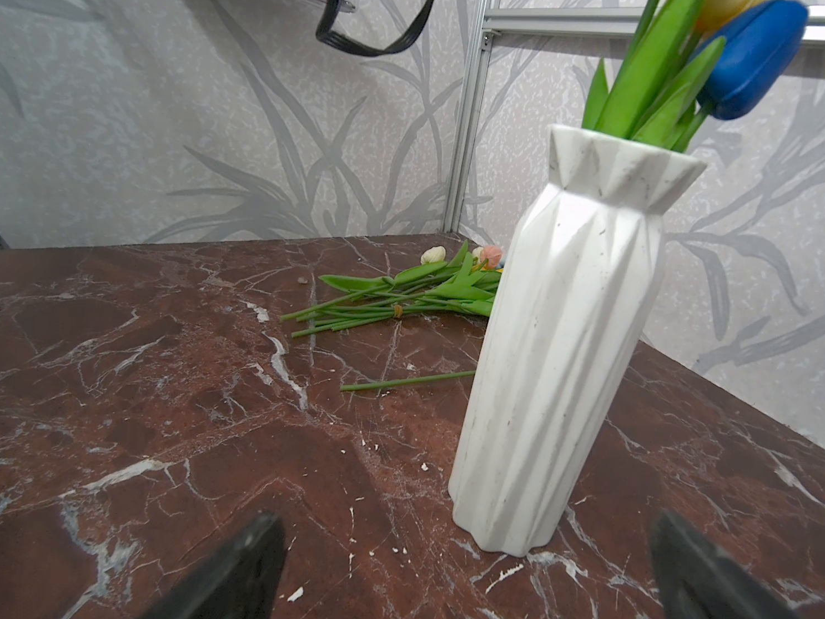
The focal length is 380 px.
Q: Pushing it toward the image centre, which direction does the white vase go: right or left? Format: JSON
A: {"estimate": "left"}
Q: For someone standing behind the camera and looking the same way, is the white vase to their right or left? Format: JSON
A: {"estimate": "right"}
